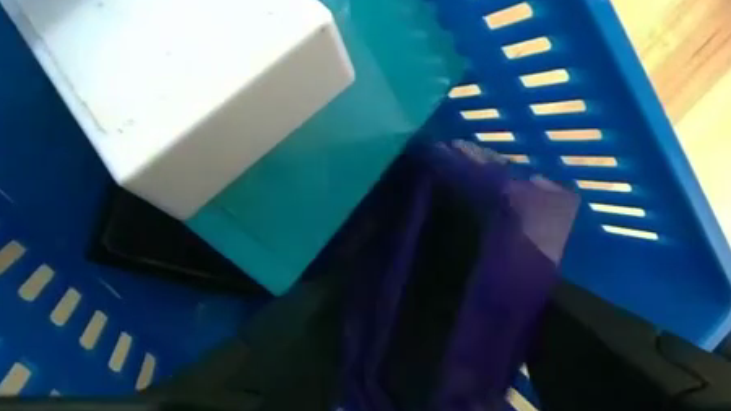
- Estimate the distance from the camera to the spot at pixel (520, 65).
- 10.2 cm.
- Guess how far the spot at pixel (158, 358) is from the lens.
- 11.9 cm.
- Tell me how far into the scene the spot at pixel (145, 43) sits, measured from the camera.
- 7.3 cm.
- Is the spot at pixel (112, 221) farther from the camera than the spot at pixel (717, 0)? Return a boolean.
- False
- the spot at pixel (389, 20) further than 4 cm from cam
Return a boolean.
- True
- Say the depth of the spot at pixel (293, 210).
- 9.3 cm.
